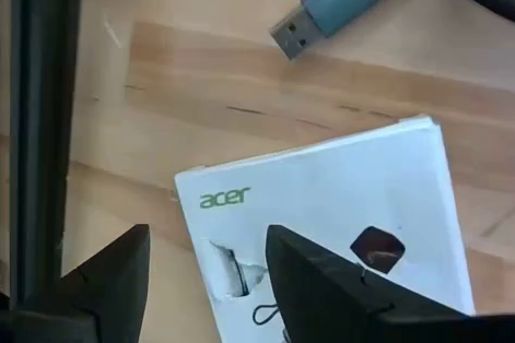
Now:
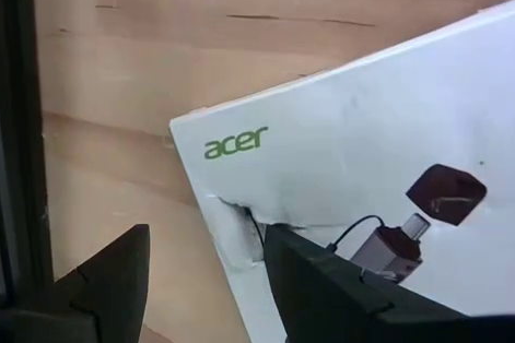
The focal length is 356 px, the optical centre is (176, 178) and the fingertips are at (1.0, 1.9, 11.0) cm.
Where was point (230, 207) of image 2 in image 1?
[217, 248]
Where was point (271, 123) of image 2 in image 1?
[253, 185]
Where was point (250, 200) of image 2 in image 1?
[234, 244]
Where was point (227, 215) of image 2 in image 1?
[215, 255]
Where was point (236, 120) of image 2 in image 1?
[226, 180]
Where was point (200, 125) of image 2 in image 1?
[199, 181]
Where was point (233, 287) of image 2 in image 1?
[216, 317]
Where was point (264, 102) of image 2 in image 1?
[249, 168]
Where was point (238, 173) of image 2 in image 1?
[226, 221]
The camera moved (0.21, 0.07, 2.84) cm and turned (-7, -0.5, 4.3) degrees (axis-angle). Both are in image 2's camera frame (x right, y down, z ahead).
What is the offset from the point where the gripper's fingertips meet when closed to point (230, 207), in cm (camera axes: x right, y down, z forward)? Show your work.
Same point in image 1: (217, 248)
Lens distortion: small
With the camera's turn undone = (217, 248) rotated by (7, 0.5, -4.3) degrees = (223, 200)
Parallax in x = 223 − 230 = -7 px, too small to triangulate
Depth by eye ≈ 10.8 cm
Right of the camera = (x − centre x) × depth / focal length = (230 − 176) × 10.8 / 356 = 1.6 cm
Down from the camera = (y − centre y) × depth / focal length = (207 − 178) × 10.8 / 356 = 0.9 cm
Offset = (right, down, depth) − fingertips = (1.6, 0.9, 10.8) − (1.0, 1.9, 11.0) = (0.6, -1.0, -0.2) cm
Between the fingers? maybe
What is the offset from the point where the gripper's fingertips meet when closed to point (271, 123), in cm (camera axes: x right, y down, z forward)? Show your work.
Same point in image 1: (253, 185)
Lens distortion: small, but the shift is too small to rely on once the turn is undone
Depth by eye ≈ 9.3 cm
Right of the camera = (x − centre x) × depth / focal length = (271 − 176) × 9.3 / 356 = 2.5 cm
Down from the camera = (y − centre y) × depth / focal length = (123 − 178) × 9.3 / 356 = -1.4 cm
Offset = (right, down, depth) − fingertips = (2.5, -1.4, 9.3) − (1.0, 1.9, 11.0) = (1.5, -3.3, -1.7) cm
Between the fingers? no
